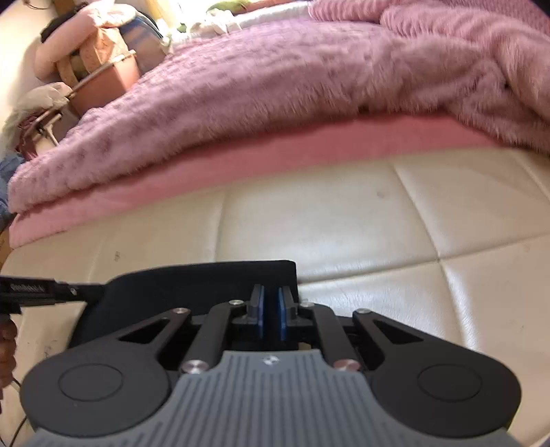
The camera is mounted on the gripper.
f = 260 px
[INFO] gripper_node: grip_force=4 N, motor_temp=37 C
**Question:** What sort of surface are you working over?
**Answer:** I'm working over a soft, cream-coloured padded surface that looks like a bed.

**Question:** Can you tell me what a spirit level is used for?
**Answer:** Checking whether a surface is level

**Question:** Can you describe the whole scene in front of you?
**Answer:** A dark piece of fabric lies on a cream padded surface, close to my black gripper. Behind it is pink bedding with a fluffy texture, and a jumble of patterned and plain items sits at the upper left.

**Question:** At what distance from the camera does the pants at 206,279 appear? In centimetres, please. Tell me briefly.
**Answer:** Estimated at 16.3 centimetres.

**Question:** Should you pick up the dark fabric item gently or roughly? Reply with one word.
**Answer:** Gently

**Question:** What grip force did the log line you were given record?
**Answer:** 4 N

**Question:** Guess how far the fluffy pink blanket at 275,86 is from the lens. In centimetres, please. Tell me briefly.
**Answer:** Depth: 30.1 centimetres.

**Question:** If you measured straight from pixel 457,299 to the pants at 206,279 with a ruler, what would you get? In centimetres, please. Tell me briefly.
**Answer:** Best guess: 18.0 centimetres.

